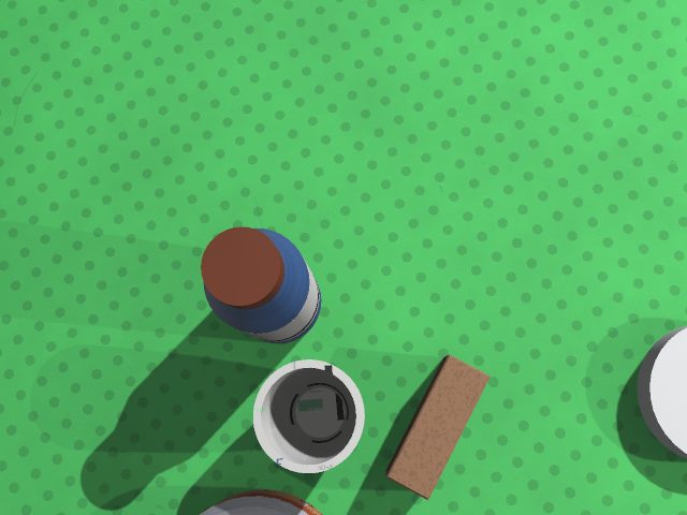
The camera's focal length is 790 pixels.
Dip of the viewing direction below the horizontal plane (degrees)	80
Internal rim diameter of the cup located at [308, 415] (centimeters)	4
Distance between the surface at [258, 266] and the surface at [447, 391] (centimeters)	12
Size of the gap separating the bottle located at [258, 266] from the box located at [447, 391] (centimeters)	7
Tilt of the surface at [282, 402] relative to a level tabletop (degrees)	80
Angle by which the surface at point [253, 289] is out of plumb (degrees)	90
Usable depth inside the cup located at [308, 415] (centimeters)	6
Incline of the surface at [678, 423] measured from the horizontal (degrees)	0
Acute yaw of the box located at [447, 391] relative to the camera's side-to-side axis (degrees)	62
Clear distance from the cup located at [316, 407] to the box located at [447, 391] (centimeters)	2
